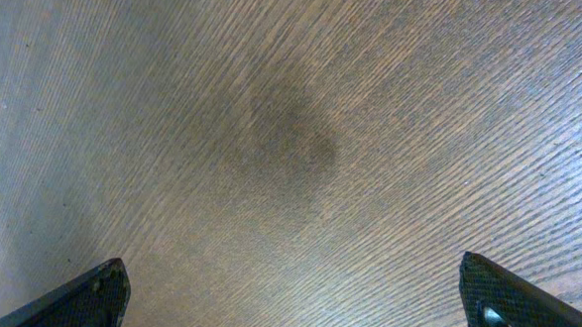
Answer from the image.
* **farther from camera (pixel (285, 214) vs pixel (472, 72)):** pixel (285, 214)
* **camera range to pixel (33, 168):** 25.3 cm
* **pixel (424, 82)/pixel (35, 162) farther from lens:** pixel (35, 162)
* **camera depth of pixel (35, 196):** 26.2 cm
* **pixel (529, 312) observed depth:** 6.5 cm
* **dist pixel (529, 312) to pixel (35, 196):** 32.8 cm
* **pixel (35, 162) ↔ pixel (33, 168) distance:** 0.8 cm
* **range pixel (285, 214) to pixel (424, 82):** 10.1 cm
